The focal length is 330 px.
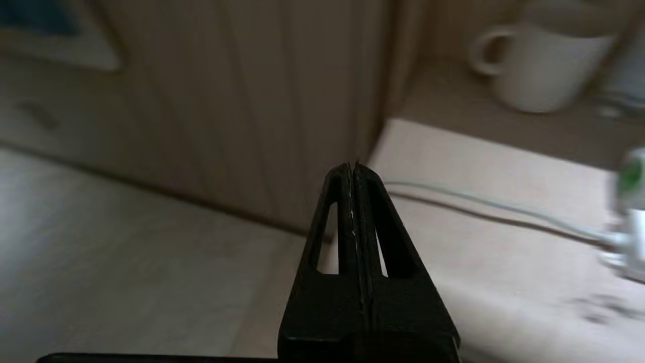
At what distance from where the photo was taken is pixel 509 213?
310 mm

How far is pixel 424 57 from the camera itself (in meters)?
0.462

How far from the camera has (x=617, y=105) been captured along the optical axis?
377 millimetres

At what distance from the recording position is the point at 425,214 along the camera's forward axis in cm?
31.2

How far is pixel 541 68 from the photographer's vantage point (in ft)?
1.145

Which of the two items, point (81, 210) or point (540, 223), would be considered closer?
point (540, 223)

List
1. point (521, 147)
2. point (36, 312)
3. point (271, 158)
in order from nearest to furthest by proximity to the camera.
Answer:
point (521, 147) < point (271, 158) < point (36, 312)

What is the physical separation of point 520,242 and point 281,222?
84.6 cm

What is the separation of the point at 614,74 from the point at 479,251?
0.835ft

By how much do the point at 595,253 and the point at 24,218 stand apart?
168.9 centimetres

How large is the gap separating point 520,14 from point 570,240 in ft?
0.864

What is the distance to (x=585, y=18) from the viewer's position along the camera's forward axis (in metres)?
0.361

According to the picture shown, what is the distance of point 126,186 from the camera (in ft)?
4.295

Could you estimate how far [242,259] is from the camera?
1.085 metres

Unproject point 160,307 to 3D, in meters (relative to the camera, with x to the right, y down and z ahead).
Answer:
(-0.505, 0.383, 1.012)

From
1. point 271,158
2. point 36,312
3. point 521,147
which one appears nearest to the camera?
point 521,147

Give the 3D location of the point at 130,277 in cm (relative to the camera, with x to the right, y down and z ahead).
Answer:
(-64.0, 30.9, 108.0)

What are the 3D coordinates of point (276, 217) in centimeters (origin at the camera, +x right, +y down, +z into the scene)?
(-14.8, 10.5, 105.3)

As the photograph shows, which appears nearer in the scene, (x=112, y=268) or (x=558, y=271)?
(x=558, y=271)

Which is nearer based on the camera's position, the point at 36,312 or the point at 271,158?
the point at 271,158

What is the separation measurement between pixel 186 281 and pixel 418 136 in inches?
37.29

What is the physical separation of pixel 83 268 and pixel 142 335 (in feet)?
1.171

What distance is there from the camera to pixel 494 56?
38.7 centimetres
